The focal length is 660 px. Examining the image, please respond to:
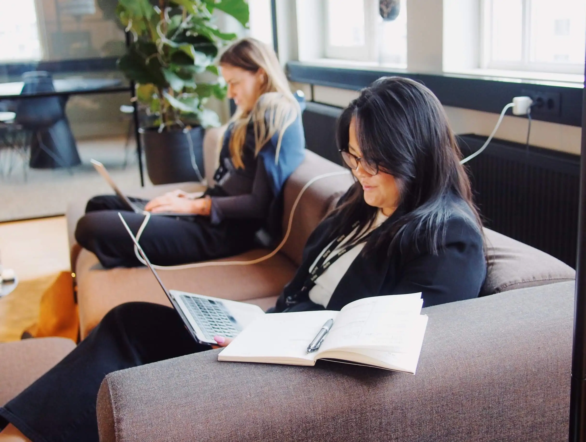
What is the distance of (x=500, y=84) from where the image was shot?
218 cm

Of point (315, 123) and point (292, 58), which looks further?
point (292, 58)

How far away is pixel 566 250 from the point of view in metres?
1.99

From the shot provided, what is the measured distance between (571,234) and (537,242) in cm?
16

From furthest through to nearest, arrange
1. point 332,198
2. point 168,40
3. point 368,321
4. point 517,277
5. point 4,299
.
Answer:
point 168,40 > point 4,299 > point 332,198 > point 517,277 > point 368,321

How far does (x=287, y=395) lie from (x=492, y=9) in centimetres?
205

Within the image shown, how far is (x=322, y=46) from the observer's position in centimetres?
426

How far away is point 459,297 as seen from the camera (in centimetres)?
127

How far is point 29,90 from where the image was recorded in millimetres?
4578

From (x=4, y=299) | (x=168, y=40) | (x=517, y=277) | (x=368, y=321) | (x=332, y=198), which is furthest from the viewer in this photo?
(x=168, y=40)

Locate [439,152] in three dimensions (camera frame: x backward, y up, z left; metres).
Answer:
(-1.37, 0.14, -0.30)

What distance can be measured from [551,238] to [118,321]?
1.32 meters

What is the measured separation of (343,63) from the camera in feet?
12.5

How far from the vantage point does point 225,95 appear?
445cm

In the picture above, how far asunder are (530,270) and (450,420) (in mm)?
441

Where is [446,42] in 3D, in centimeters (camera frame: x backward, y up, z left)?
(-256, 69, -59)

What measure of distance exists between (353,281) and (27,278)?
8.51 feet

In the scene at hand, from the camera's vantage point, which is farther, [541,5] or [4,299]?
[4,299]

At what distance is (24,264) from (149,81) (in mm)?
1396

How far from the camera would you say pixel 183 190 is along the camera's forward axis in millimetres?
3279

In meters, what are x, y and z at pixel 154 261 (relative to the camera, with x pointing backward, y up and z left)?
(-2.42, -0.15, 0.51)

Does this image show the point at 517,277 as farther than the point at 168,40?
No

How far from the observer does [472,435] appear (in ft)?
3.59
